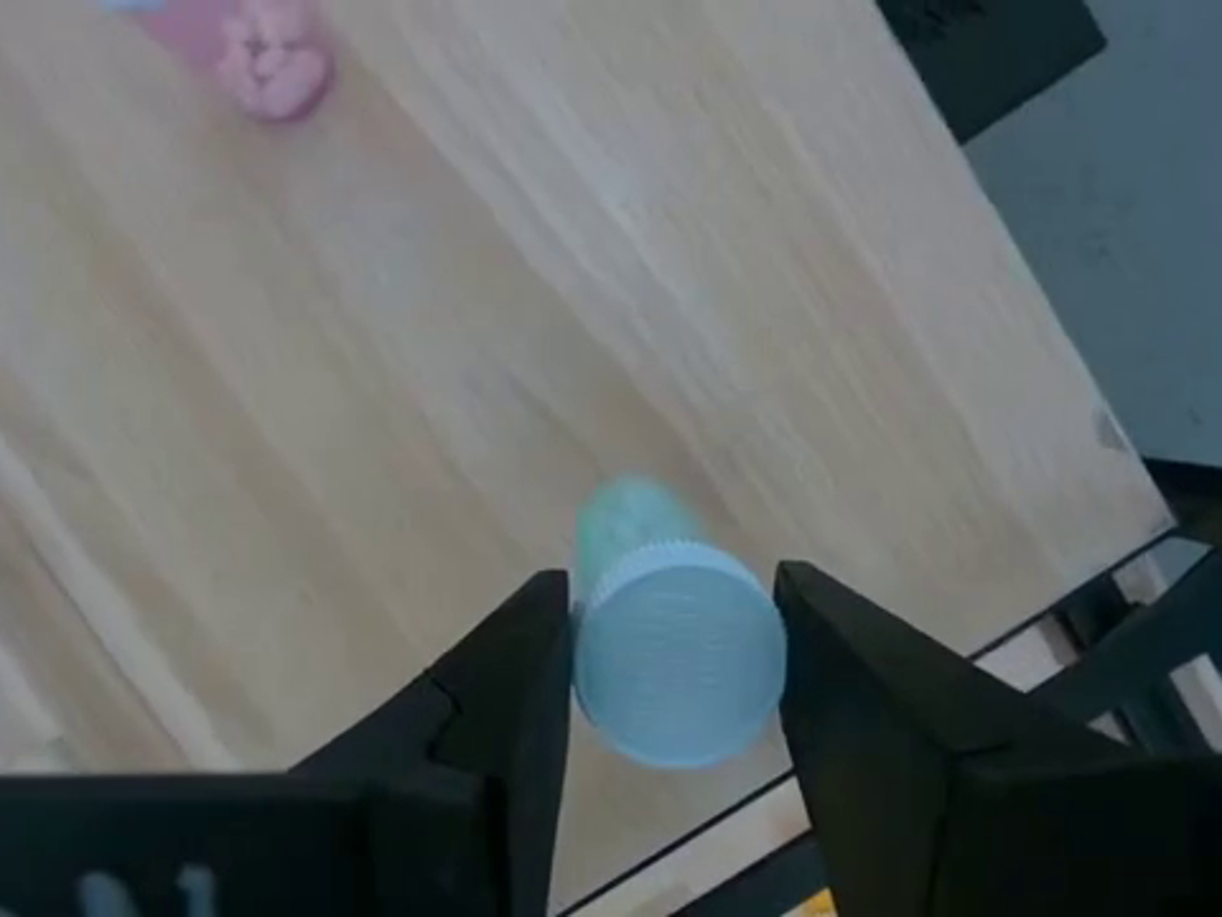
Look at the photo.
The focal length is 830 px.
Relative to the white cap at (x=681, y=627), which way is the pink bottle in the photo: right or left? Left.
In the image, is the white cap at (x=681, y=627) up or down from the pink bottle? Down.
which direction in depth does the pink bottle travel to get to the white cap at (x=681, y=627): farther from the camera or closer to it? Closer.
Is the white cap at (x=681, y=627) thinner than 0.4 in in width? No.
